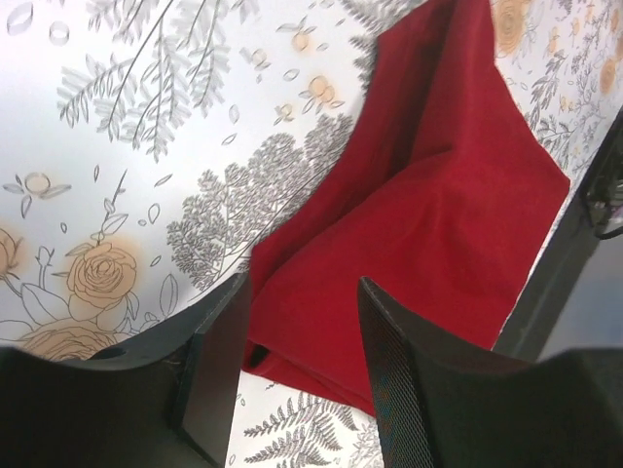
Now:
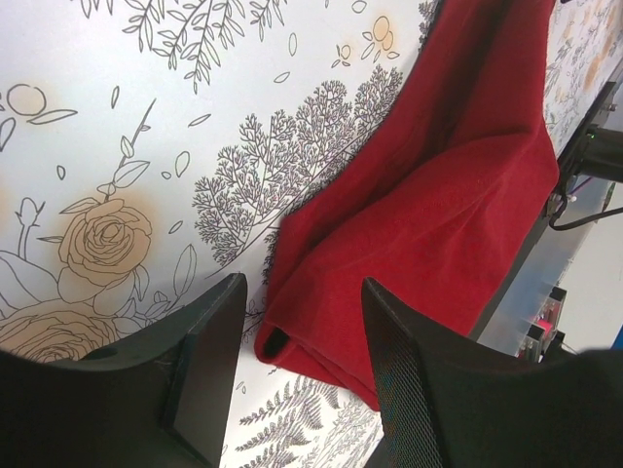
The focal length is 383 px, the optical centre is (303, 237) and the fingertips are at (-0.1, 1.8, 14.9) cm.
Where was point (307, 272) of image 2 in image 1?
[281, 289]
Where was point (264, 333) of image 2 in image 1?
[248, 347]
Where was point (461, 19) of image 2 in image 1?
[400, 63]
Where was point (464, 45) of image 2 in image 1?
[410, 82]
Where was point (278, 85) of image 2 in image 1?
[227, 145]
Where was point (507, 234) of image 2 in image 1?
[507, 245]
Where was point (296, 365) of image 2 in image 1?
[287, 378]
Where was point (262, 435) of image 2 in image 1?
[271, 449]
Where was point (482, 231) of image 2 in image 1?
[467, 245]
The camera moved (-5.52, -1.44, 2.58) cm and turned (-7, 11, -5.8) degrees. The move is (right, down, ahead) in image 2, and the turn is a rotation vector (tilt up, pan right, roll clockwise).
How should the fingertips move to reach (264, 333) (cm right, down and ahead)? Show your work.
Match in image 1: (248, 347)
Lens distortion: small
With the camera's turn undone = (248, 347) rotated by (7, -11, 5.8) degrees = (164, 292)
Disparity in x = 164 - 264 = -100 px
Pixels from centre = 164 - 303 = -139 px
Depth = (focal length * move right - pixels from centre * move ahead) / disparity = (383 * (-5.52) - (-139) * 2.58) / (-100) = (-2114.16 - (-358.62)) / (-100) = -1755.54 / (-100) = 17.6 cm
Right of the camera = (x - centre x) * depth / focal length = (264 - 303) * 17.6 / 383 = -1.8 cm
Down from the camera = (y - centre y) * depth / focal length = (333 - 237) * 17.6 / 383 = 4.4 cm
From the fingertips = (right, down, depth) - fingertips = (-1.8, 4.4, 17.6) - (-0.1, 1.8, 14.9) = (-1.7, 2.6, 2.7) cm
Between the fingers? no
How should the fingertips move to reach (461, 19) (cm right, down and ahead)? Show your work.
Match in image 1: (400, 63)
Lens distortion: small
With the camera's turn undone = (400, 63) rotated by (7, -11, 5.8) degrees = (348, 18)
Disparity in x = 348 - 461 = -113 px
Pixels from centre = 348 - 303 = 45 px
Depth = (focal length * move right - pixels from centre * move ahead) / disparity = (383 * (-5.52) - 45 * 2.58) / (-113) = (-2114.16 - 116.1) / (-113) = -2230.26 / (-113) = 19.7 cm
Right of the camera ~ 8.3 cm
Down from the camera ~ -11.3 cm
From the fingertips = (right, down, depth) - fingertips = (8.3, -11.3, 19.7) - (-0.1, 1.8, 14.9) = (8.4, -13.1, 4.8) cm
Between the fingers? no
